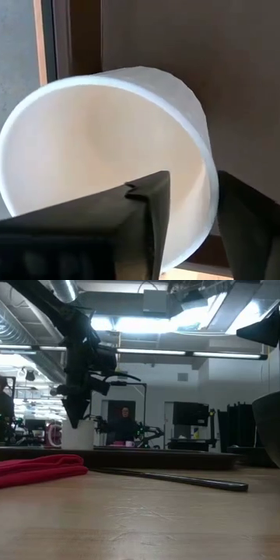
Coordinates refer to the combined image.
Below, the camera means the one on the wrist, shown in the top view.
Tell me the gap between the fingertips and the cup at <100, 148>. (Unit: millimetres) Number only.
66
